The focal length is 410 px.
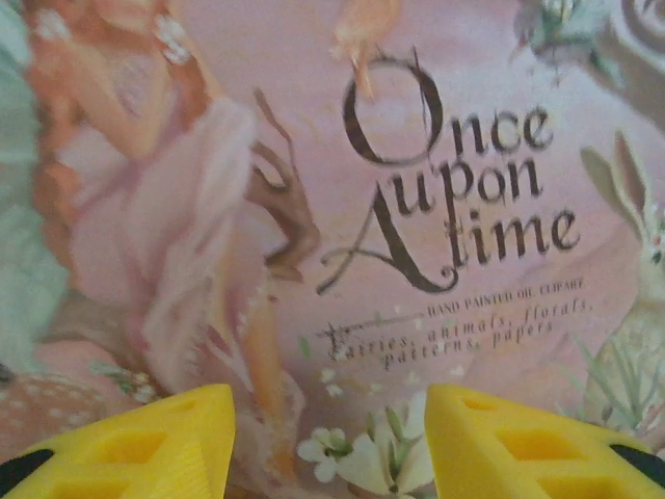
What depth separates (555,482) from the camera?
0.193ft

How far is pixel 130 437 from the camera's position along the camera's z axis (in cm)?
7.2

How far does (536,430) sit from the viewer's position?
0.07 m

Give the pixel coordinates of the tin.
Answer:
(416, 260)
